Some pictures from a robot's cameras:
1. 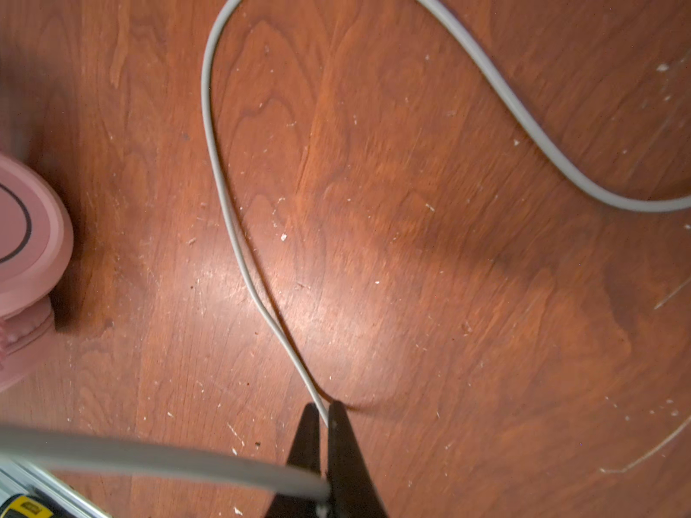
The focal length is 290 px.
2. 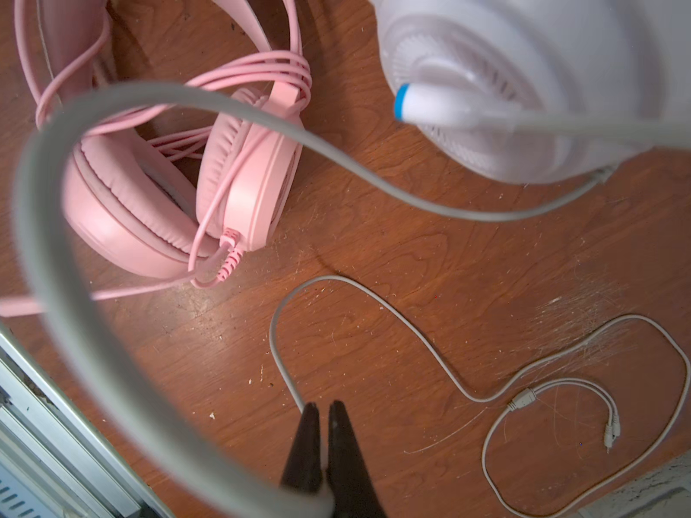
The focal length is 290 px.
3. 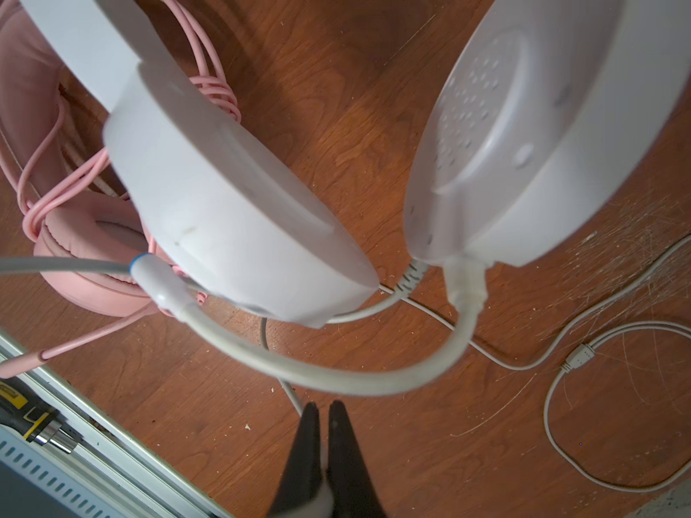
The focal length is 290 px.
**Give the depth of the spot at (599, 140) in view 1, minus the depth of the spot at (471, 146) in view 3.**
2.2 centimetres

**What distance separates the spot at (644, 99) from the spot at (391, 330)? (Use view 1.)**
13.0 centimetres

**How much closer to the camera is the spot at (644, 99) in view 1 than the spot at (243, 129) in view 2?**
4.5 centimetres

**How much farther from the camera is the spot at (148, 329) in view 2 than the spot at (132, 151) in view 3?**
20.2 centimetres

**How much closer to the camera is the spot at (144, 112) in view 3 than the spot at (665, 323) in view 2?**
33.7 centimetres

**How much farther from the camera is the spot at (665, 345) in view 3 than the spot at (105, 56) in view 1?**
19.7 centimetres

